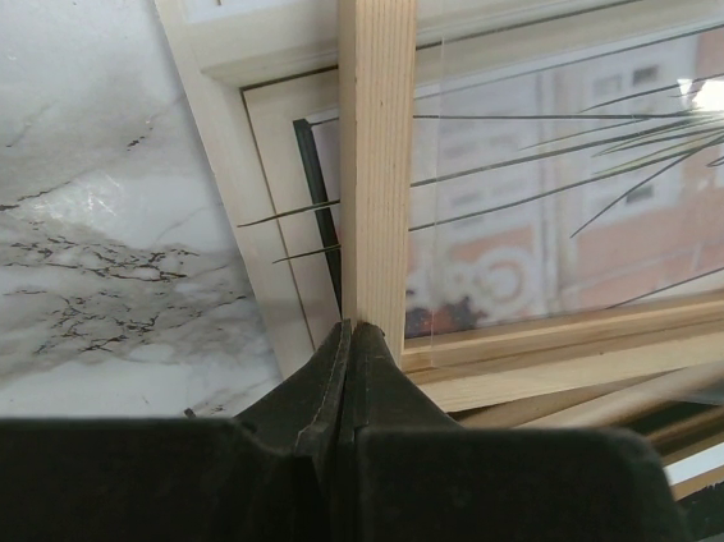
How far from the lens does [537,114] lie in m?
0.159

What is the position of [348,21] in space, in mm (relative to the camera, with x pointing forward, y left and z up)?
(123, 3, 61)

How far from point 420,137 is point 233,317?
83 mm

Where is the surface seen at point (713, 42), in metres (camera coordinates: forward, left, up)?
(0.164, -0.119, 0.077)

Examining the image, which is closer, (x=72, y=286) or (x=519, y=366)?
(x=72, y=286)

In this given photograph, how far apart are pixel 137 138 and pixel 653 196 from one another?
177mm

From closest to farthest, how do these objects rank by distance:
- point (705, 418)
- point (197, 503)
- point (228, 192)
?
point (197, 503)
point (228, 192)
point (705, 418)

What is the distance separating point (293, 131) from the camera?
5.74 inches

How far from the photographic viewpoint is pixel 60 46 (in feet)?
0.411

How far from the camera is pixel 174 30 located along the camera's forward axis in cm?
12.9

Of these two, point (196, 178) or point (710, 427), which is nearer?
point (196, 178)

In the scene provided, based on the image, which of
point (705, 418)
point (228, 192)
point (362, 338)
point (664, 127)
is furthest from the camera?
point (705, 418)

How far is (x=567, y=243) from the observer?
18.3 centimetres

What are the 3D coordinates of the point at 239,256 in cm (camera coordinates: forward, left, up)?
(15.9, 3.8, 0.5)

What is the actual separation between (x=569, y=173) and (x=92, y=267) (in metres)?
0.156

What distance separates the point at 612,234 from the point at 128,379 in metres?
0.180

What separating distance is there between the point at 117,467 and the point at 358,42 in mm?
112

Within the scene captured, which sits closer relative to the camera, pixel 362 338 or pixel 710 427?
pixel 362 338

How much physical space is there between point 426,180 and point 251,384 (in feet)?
0.307

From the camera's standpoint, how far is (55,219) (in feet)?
0.463

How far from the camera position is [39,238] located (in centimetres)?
14.2

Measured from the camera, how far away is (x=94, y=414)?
0.169 m

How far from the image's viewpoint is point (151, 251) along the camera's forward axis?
0.496ft
